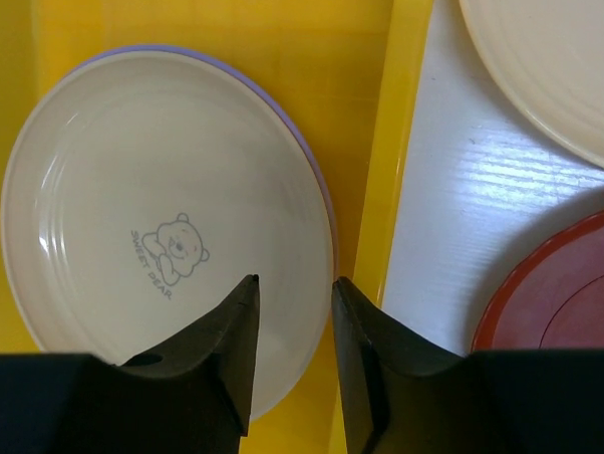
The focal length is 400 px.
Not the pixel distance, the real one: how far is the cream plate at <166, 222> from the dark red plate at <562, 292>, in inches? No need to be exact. 8 in.
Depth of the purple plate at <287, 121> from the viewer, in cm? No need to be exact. 18 cm.
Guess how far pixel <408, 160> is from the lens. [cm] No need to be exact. 19 cm.
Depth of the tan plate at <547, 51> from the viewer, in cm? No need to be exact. 16 cm.
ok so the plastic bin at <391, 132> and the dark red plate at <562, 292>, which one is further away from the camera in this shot The dark red plate.
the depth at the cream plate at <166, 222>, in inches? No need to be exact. 9 in.
